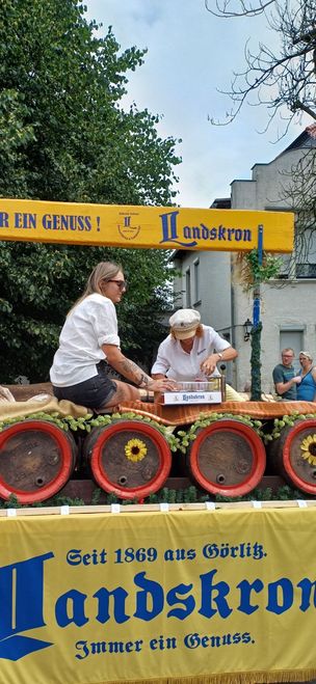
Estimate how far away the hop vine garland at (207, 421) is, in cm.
269.9
